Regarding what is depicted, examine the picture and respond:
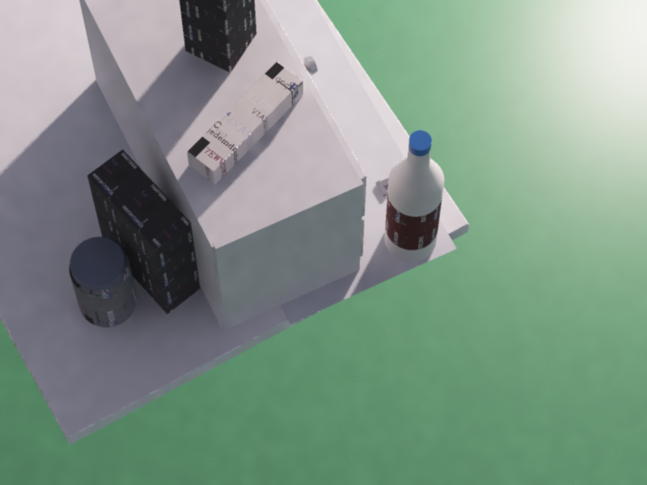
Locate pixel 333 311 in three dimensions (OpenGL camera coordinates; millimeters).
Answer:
(18, -124, -3433)

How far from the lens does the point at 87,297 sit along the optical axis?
103.18 inches

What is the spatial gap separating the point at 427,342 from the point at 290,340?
243 mm

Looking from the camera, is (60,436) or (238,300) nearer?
(238,300)

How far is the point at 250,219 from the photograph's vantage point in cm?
248.6

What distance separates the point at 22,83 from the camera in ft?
9.467

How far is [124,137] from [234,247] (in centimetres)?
42.9

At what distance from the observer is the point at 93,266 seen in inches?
102.49

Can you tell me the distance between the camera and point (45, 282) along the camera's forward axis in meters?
2.747

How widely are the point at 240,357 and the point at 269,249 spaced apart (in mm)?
873

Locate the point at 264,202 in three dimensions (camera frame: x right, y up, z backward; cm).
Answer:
(-7.8, 5.2, -249.7)

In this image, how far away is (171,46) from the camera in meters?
2.596

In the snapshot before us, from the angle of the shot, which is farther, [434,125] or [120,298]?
[434,125]

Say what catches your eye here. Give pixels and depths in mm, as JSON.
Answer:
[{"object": "box", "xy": [145, 230], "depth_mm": 2537}]

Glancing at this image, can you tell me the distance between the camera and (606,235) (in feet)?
11.476

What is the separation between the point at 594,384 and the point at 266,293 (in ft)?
2.998

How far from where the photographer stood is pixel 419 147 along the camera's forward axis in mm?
2500

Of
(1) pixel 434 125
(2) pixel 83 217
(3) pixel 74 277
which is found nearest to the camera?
(3) pixel 74 277
